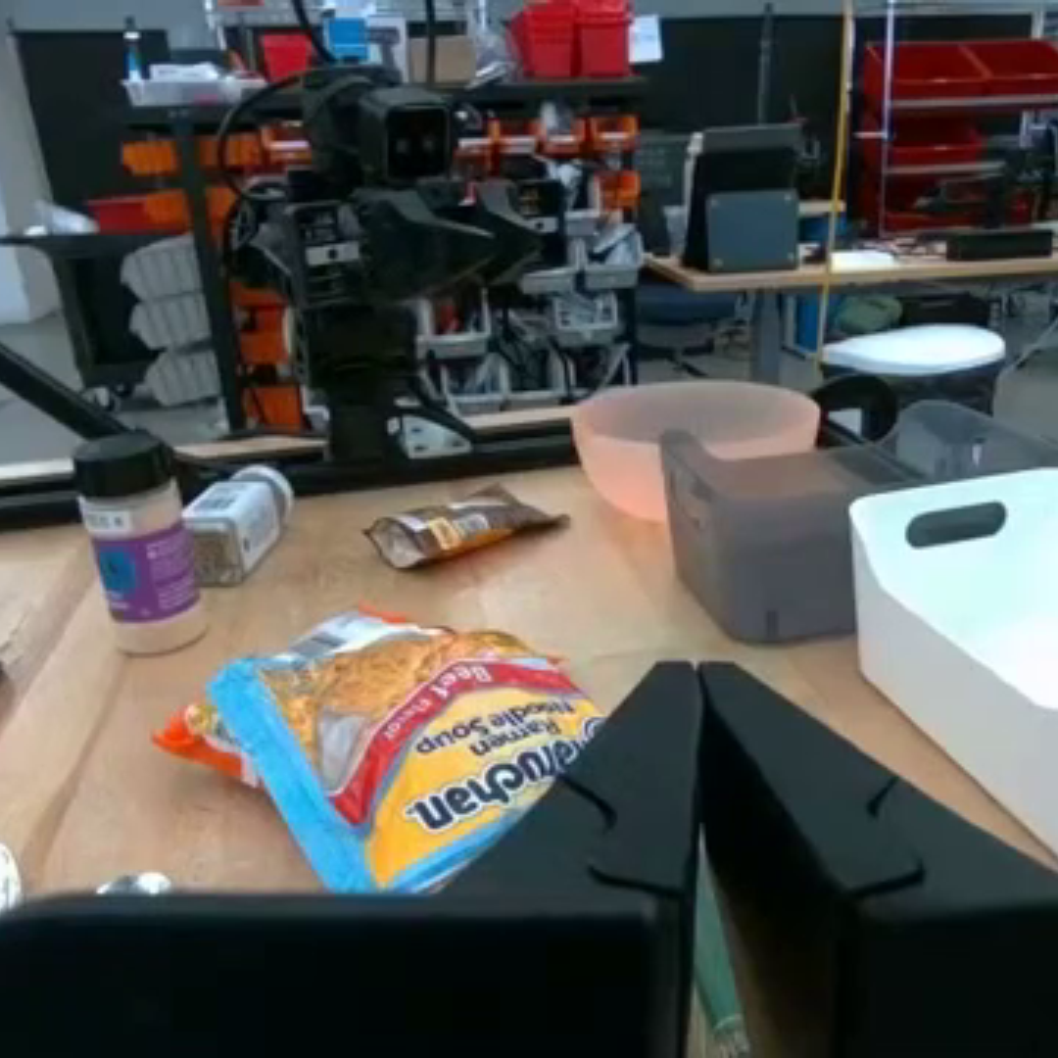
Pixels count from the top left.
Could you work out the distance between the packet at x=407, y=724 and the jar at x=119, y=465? They're about 0.239 metres apart.
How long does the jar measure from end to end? 0.115 metres, roughly.
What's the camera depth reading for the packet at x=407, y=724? The camera is 0.332 metres from the packet at x=407, y=724.
